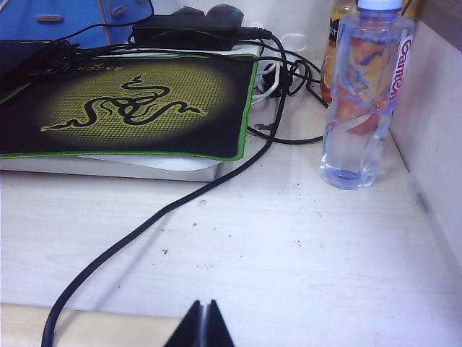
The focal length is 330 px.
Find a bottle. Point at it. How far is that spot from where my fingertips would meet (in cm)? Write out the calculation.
Where the fingertips would meet: pixel (204, 300), depth ≈ 9.6 cm
Bottle: pixel (374, 43), depth ≈ 25.2 cm
Forward = object depth − fingertip depth = 25.2 − 9.6 = 15.6 cm
Right of the fingertips ≈ 11.5 cm
Down from the fingertips ≈ -13.6 cm
Total distance = √(forward² + right² + down²) = √(15.6² + 11.5² + (-13.6)²) = 23.7 cm
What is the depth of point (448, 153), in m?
0.278
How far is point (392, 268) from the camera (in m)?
0.259
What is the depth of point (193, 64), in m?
0.445
